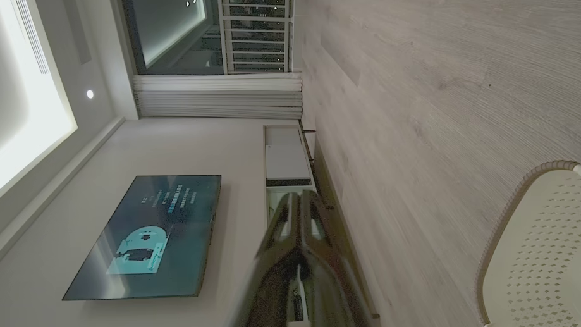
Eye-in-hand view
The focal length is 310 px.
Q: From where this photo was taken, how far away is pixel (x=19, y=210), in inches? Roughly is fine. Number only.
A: 103
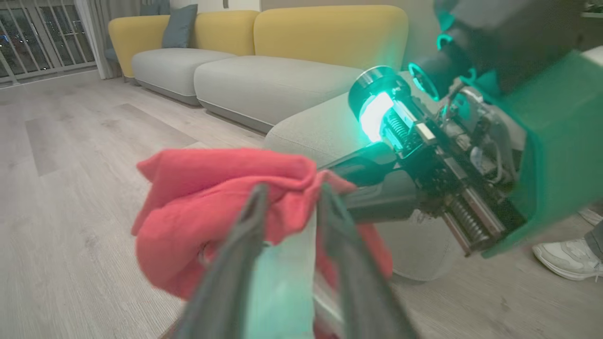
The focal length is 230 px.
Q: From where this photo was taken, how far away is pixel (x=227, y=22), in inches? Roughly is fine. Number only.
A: 82
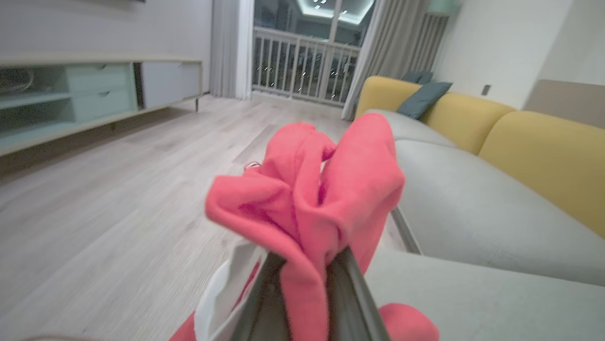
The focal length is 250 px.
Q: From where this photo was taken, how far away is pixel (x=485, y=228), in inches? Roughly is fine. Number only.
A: 28
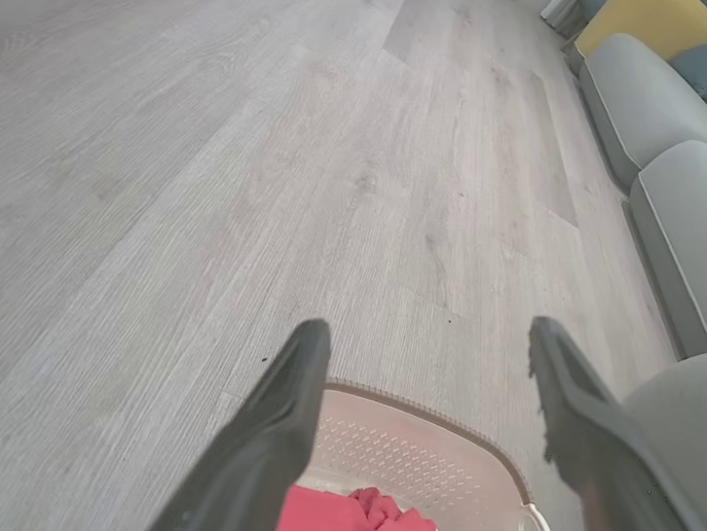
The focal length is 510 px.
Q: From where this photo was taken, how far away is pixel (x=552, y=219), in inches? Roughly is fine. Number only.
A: 53
